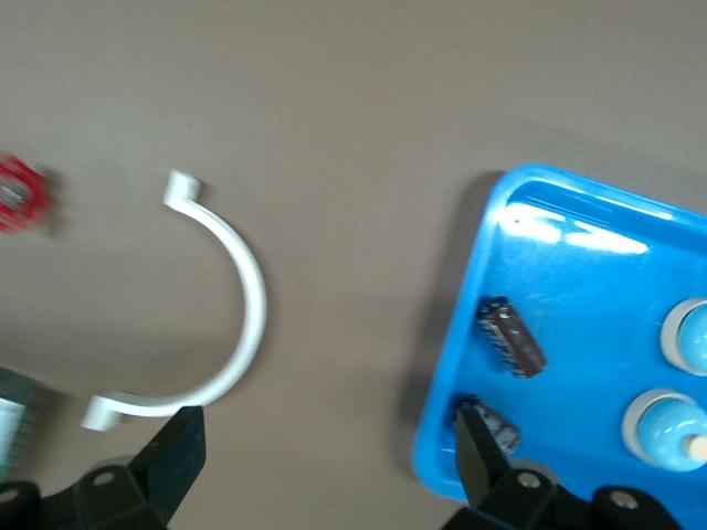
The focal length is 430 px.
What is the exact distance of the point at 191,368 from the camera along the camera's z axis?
334mm

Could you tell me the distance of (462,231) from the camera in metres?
0.34

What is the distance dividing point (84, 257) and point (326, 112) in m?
0.21

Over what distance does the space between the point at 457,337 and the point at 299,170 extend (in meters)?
0.17

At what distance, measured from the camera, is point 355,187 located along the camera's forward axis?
0.33 m

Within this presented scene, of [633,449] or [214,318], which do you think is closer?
[214,318]

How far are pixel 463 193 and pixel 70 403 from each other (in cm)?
34.9

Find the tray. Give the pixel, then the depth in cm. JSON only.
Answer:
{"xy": [574, 277], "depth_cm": 35.4}

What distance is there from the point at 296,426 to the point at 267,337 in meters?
0.08

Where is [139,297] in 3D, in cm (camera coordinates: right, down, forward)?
(-16.7, 2.1, 32.7)

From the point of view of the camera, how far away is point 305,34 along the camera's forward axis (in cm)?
32.2

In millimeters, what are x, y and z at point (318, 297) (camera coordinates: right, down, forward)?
(-30, 22, 339)

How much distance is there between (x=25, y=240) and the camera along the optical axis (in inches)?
12.47

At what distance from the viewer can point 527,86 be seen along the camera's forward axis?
339 mm

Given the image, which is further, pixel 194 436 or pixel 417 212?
pixel 417 212

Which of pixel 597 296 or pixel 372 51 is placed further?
pixel 597 296

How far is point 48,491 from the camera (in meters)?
0.33

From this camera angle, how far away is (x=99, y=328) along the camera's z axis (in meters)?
0.33
